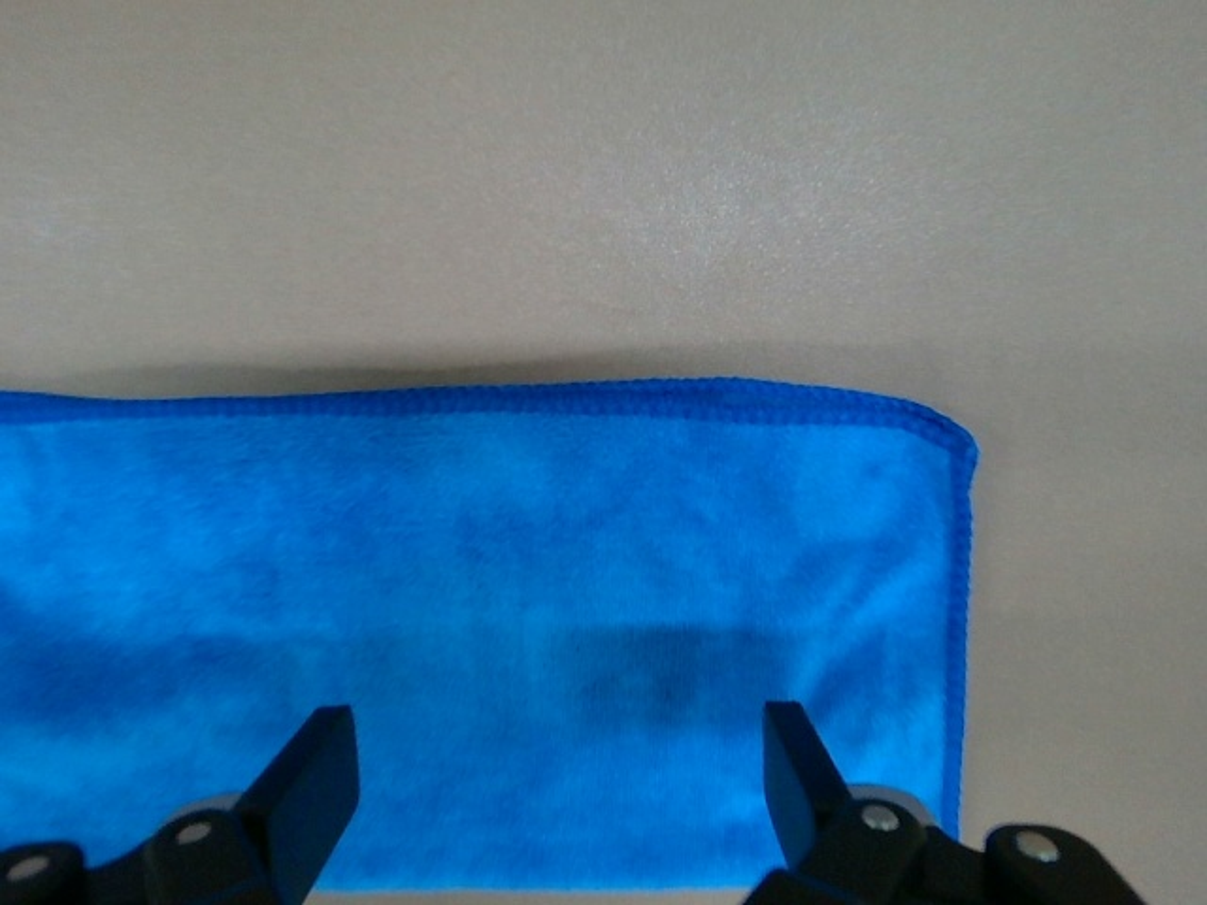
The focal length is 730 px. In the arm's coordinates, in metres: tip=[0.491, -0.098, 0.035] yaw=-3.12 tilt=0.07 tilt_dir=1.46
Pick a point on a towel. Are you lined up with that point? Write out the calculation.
Towel: pixel (491, 606)
Where the gripper would land: (565, 674)
Error right in the image ≈ -0.019 m
Error up in the image ≈ 0.018 m
Image right, in the arm's axes = (cos(yaw), sin(yaw)) = (cos(-3.12), sin(-3.12)) = (-1.000, -0.022)
Image up, in the arm's axes = (-sin(yaw), cos(yaw)) = (0.022, -1.000)
Move = error right * image right + error up * image up = -0.019 * (-1.000, -0.022) + 0.018 * (0.022, -1.000) = (0.019, -0.018) m
Goal = tip + move = (0.491, -0.098) + (0.019, -0.018) = (0.510, -0.116) m
Distance to move = sqrt(0.019^2 + (-0.018)^2) = 0.026 m
Lined up (within 0.02 m)? 0.026 >= 0.02, so no
